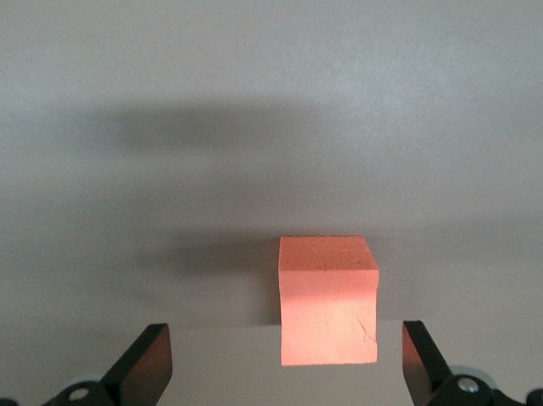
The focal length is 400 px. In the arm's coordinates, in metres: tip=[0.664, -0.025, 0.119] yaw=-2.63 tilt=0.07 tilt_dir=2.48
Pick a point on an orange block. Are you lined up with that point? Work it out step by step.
Orange block: pixel (327, 272)
Spot straight below the gripper: (290, 263)
Error right in the picture: about 0.021 m
Error up in the picture: about -0.003 m
Picture right, in the arm's axes = (cos(yaw), sin(yaw)) = (cos(-2.63), sin(-2.63)) = (-0.872, -0.490)
Picture up, in the arm's axes = (-sin(yaw), cos(yaw)) = (0.490, -0.872)
Move = error right * picture right + error up * picture up = 0.021 * (-0.872, -0.490) + (-0.003) * (0.490, -0.872) = (-0.020, -0.008) m
Target = tip + move = (0.664, -0.025) + (-0.020, -0.008) = (0.644, -0.033) m
Length of the move = sqrt((-0.020)^2 + (-0.008)^2) = 0.022 m
Lined up (within 0.02 m)? 0.022 >= 0.02, so no
